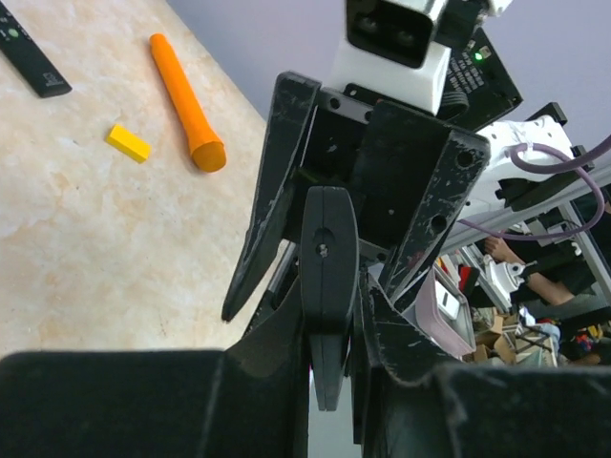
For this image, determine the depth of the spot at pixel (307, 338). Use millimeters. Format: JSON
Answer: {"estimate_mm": 102}
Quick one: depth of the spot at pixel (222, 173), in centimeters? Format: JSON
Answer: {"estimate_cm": 66.0}
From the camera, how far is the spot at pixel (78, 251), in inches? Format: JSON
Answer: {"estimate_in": 17.2}
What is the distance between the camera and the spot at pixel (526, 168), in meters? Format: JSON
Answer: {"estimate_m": 0.407}
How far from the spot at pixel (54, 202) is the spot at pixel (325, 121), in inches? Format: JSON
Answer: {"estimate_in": 13.7}
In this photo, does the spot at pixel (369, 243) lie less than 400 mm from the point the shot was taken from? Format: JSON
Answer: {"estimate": true}
